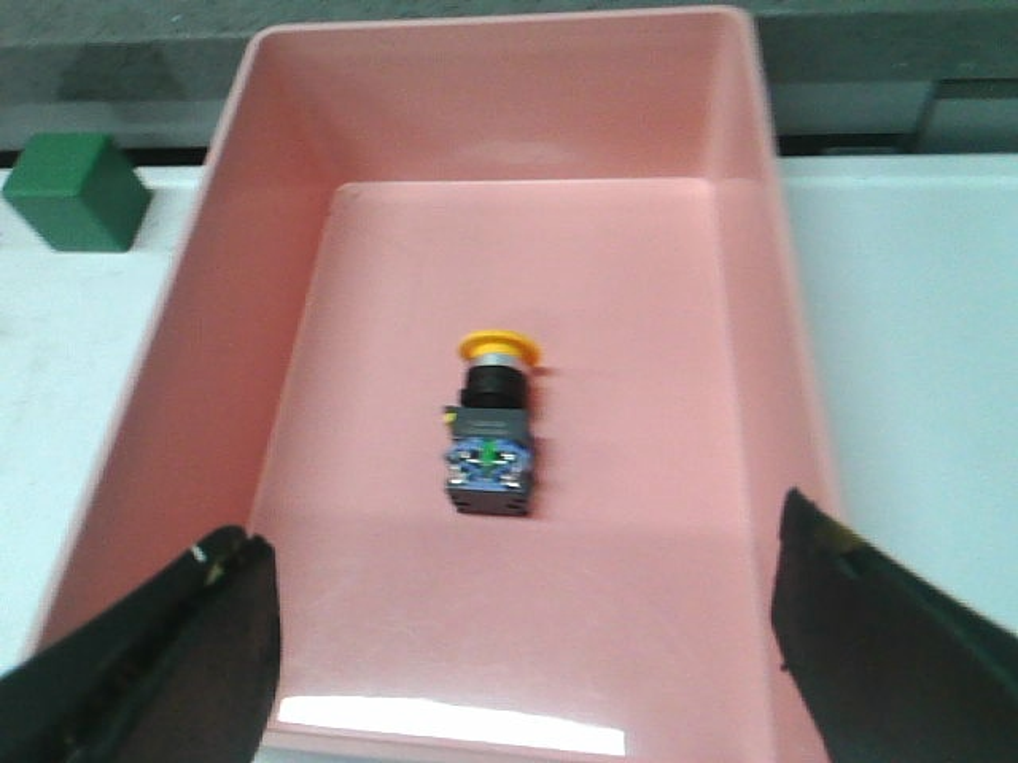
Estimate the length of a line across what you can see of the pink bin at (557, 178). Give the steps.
Physical span ≈ 23.3 cm
Edges: (137, 381), (810, 386)
Span in pixels = √((810 - 137)² + (386 - 381)²) = 673 px
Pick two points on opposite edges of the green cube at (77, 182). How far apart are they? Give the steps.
Physical span ≈ 6.5 cm
Edges: (77, 134), (77, 250)
Span in pixels = 250 - 134 = 116 px
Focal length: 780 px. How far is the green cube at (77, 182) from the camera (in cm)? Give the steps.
Distance from the camera = focal length × physical span / span in pixels = 780 × 6.5 / 116 = 43.7 cm
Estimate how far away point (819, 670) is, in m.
0.101
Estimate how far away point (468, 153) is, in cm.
43.7
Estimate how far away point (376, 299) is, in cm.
41.6
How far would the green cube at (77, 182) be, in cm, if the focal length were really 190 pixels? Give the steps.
Distance from the camera = focal length × physical span / span in pixels = 190 × 6.5 / 116 = 10.6 cm
